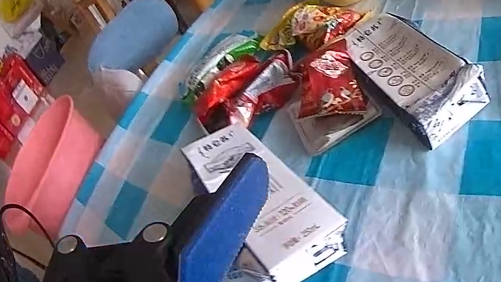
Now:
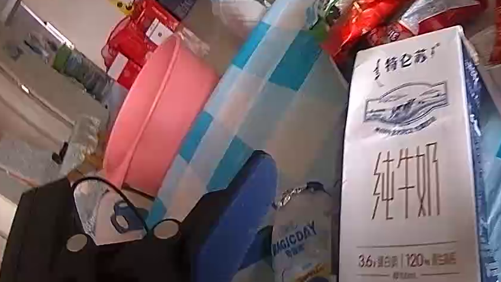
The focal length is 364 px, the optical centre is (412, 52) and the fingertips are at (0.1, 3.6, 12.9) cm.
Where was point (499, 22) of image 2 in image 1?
[303, 93]
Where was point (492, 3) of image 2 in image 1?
[300, 82]
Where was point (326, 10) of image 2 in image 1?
[194, 85]
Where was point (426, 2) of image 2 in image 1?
[261, 81]
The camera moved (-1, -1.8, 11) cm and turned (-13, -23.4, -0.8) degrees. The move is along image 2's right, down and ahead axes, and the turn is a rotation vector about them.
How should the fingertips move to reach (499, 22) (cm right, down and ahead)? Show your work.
In image 1: (303, 93)
Lens distortion: too large to triangulate
Depth by eye ≈ 15.8 cm
Right of the camera = (x − centre x) × depth ÷ focal length = (499 − 412) × 15.8 ÷ 364 = 3.8 cm
Down from the camera = (y − centre y) × depth ÷ focal length = (22 − 52) × 15.8 ÷ 364 = -1.3 cm
Offset = (right, down, depth) − fingertips = (3.8, -1.3, 15.8) − (0.1, 3.6, 12.9) = (3.7, -4.9, 2.9) cm
Between the fingers? no
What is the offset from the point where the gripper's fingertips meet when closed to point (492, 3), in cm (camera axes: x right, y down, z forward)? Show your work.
In image 1: (300, 82)
Lens distortion: too large to triangulate
Depth by eye ≈ 19.1 cm
Right of the camera = (x − centre x) × depth ÷ focal length = (492 − 412) × 19.1 ÷ 364 = 4.2 cm
Down from the camera = (y − centre y) × depth ÷ focal length = (3 − 52) × 19.1 ÷ 364 = -2.6 cm
Offset = (right, down, depth) − fingertips = (4.2, -2.6, 19.1) − (0.1, 3.6, 12.9) = (4.1, -6.2, 6.2) cm
Between the fingers? no
